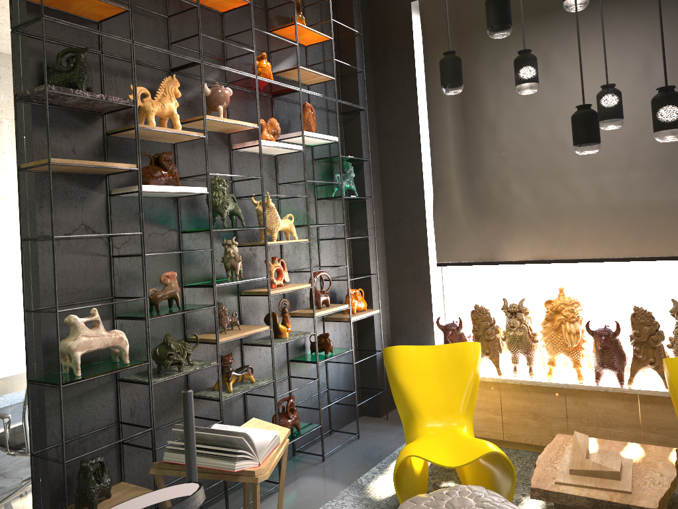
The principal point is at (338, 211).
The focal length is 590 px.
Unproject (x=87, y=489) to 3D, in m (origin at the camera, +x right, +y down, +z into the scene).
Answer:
(-1.19, 1.31, 2.77)

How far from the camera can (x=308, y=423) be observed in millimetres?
4321

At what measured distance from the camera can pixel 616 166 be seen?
4.41m

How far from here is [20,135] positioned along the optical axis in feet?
9.51

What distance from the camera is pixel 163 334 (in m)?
3.46

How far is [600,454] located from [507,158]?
2.38 metres

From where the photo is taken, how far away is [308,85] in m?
4.92

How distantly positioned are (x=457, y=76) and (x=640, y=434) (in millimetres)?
2601

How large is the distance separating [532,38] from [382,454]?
11.3 ft

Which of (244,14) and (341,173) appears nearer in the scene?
(244,14)

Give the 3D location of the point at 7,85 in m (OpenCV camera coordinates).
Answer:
(-1.62, -0.62, 2.87)

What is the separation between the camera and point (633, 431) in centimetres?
381

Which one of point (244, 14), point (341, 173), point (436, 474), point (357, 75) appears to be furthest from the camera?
point (357, 75)

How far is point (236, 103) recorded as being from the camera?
13.6 feet

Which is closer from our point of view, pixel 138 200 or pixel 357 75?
pixel 138 200

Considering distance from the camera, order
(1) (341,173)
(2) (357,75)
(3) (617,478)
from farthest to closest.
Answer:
(2) (357,75) > (1) (341,173) > (3) (617,478)

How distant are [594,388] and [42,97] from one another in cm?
373

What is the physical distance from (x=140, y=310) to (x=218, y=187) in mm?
863

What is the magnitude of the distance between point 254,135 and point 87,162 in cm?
162

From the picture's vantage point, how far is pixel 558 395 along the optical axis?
4061mm

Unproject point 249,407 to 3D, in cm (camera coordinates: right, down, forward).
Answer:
(-62, 134, 404)

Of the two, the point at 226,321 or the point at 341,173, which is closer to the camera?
the point at 226,321

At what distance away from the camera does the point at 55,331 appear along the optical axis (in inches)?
114
